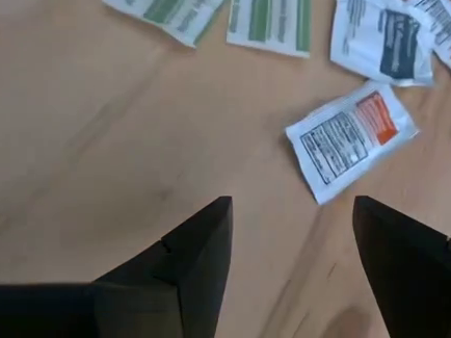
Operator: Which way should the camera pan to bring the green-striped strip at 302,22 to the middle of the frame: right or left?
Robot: right
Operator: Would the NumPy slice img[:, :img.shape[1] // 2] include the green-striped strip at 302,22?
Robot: no
